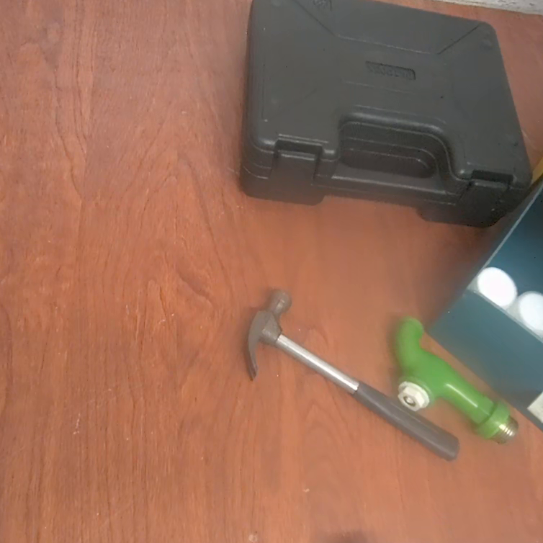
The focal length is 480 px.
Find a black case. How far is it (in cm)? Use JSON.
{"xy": [379, 93], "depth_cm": 38.7}
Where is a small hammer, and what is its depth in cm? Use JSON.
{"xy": [263, 333], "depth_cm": 34.9}
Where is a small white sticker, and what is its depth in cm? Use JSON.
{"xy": [541, 407], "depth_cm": 34.8}
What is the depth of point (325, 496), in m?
0.324
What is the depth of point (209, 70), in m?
0.462
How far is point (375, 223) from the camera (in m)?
0.416
